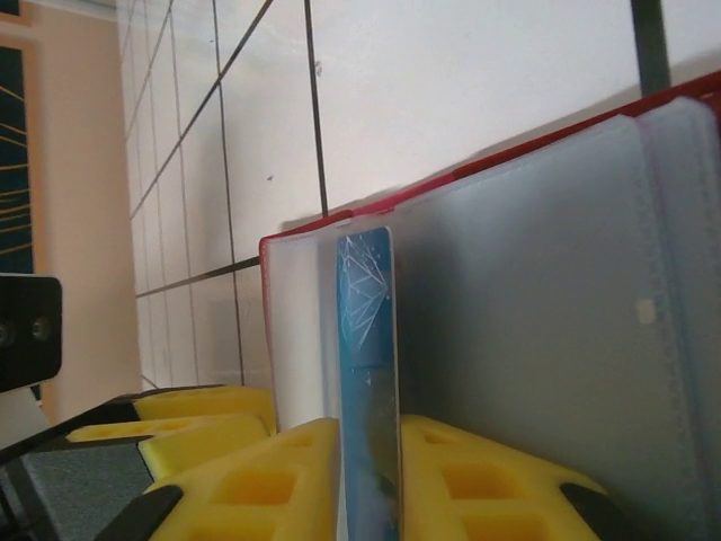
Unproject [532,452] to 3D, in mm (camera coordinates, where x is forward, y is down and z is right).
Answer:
(81, 32, 32)

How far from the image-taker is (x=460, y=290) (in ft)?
0.308

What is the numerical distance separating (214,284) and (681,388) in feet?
0.781

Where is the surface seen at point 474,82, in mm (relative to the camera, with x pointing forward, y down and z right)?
(92, -40, 24)

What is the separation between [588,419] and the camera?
0.235 feet

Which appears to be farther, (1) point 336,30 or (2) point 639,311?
(1) point 336,30

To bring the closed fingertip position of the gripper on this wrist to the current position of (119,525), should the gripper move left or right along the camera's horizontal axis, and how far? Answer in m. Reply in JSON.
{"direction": "left", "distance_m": 0.032}

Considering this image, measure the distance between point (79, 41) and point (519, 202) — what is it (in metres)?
0.740

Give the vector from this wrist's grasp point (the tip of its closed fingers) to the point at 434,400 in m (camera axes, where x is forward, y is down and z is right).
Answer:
(0.009, -0.006, 0.015)

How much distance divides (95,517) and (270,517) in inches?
4.00

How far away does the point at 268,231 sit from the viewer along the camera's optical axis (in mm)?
188

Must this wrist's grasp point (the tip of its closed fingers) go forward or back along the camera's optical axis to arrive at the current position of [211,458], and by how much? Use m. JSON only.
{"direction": "forward", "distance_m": 0.044}

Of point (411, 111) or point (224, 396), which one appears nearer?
point (411, 111)

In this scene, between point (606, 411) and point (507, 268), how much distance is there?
0.029 meters

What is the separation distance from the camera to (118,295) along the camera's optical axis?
23.33 inches

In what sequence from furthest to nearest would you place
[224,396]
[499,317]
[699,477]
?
[224,396]
[499,317]
[699,477]

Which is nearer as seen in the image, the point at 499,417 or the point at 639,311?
the point at 639,311

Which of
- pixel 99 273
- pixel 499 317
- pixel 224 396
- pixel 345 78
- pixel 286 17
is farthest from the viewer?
pixel 99 273

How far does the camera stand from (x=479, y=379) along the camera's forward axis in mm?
91

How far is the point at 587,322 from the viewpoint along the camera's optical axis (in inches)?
2.80

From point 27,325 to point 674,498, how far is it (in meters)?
0.202

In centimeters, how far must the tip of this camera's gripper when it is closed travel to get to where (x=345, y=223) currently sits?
6.4

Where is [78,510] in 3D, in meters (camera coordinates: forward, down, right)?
(0.126, 0.067, -0.081)

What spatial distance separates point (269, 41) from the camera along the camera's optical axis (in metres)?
0.176

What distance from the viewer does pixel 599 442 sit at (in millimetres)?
70

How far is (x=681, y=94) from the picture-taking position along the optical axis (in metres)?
0.061

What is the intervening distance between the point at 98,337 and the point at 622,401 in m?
0.642
